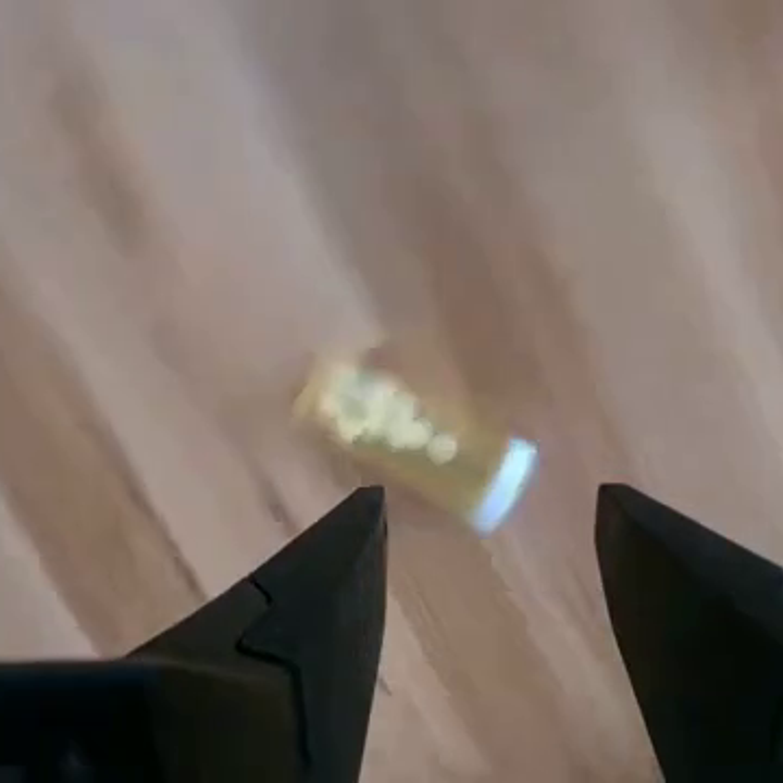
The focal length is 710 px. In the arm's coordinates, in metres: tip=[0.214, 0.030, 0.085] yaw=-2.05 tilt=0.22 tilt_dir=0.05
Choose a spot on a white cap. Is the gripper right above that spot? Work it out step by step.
White cap: pixel (520, 457)
Spot straight below the gripper: (510, 400)
Offset right in the image ≈ 0.003 m
Offset up in the image ≈ -0.018 m
Image right, in the arm's axes = (cos(yaw), sin(yaw)) = (cos(-2.05), sin(-2.05)) = (-0.461, -0.887)
Image up, in the arm's axes = (-sin(yaw), cos(yaw)) = (0.887, -0.461)
Move = offset right · image right + offset up · image up = 0.003 · (-0.461, -0.887) + (-0.018) · (0.887, -0.461) = (-0.017, 0.006) m
New position = tip + move = (0.214, 0.030) + (-0.017, 0.006) = (0.197, 0.036) m
Distance to move = √((-0.017)² + 0.006²) = 0.018 m
Lined up (within 0.02 m)? 0.018 < 0.02, so yes
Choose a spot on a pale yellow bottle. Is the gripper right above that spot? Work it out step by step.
Pale yellow bottle: pixel (429, 444)
Spot straight below the gripper: (510, 400)
Offset right in the image ≈ -0.024 m
Offset up in the image ≈ -0.014 m
Image right, in the arm's axes = (cos(yaw), sin(yaw)) = (cos(-2.05), sin(-2.05)) = (-0.461, -0.887)
Image up, in the arm's axes = (-sin(yaw), cos(yaw)) = (0.887, -0.461)
Move = offset right · image right + offset up · image up = -0.024 · (-0.461, -0.887) + (-0.014) · (0.887, -0.461) = (-0.001, 0.028) m
New position = tip + move = (0.214, 0.030) + (-0.001, 0.028) = (0.213, 0.058) m
Distance to move = √((-0.001)² + 0.028²) = 0.028 m
Lined up (within 0.02 m)? 0.028 ≥ 0.02, so no
